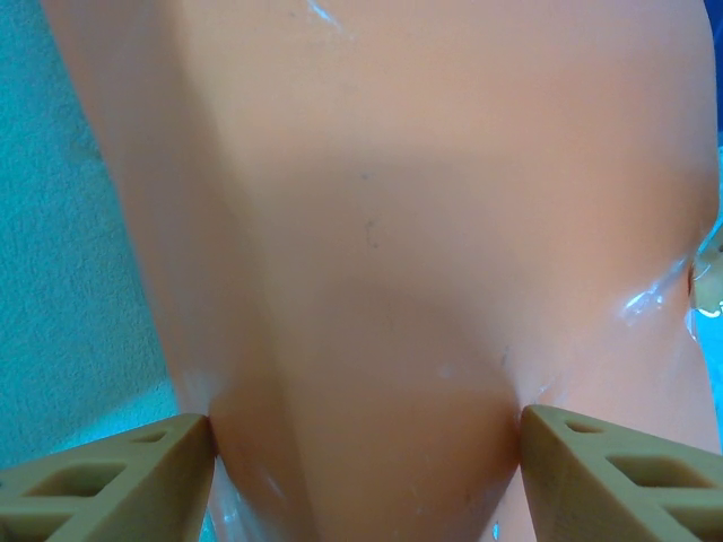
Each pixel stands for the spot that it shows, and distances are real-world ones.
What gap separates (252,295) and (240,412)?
0.080 ft

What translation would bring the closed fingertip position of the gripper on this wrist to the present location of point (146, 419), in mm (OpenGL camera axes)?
(-53, -3, -15)

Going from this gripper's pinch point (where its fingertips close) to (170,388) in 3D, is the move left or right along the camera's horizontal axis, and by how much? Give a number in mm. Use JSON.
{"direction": "left", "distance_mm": 48}

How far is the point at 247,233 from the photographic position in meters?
0.076

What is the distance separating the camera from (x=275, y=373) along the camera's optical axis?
0.257 ft

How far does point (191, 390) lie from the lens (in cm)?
10.6

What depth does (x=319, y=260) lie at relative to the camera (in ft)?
0.258

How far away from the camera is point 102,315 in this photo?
10.2 centimetres

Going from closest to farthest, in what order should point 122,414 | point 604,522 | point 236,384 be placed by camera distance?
point 604,522
point 236,384
point 122,414

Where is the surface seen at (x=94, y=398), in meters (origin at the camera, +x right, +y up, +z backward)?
(-0.061, -0.030, -0.102)

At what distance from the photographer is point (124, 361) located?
105 mm

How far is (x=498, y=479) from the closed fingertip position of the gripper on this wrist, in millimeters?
32

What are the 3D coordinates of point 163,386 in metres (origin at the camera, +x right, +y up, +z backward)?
(-0.049, -0.030, -0.111)

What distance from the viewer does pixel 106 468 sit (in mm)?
72

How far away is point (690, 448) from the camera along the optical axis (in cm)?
7.1

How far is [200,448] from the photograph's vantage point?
89 mm

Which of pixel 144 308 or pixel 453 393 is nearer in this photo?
pixel 453 393

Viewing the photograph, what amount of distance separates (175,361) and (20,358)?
31mm

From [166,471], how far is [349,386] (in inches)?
1.35

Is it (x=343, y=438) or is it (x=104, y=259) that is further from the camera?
(x=104, y=259)

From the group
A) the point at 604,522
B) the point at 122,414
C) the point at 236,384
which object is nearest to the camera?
the point at 604,522

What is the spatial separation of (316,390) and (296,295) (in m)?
0.017

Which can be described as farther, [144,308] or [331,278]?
[144,308]

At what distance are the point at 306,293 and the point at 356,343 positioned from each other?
13 millimetres

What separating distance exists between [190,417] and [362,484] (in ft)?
0.121

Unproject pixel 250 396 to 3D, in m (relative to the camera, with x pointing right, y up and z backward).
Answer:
(-0.020, -0.024, -0.082)
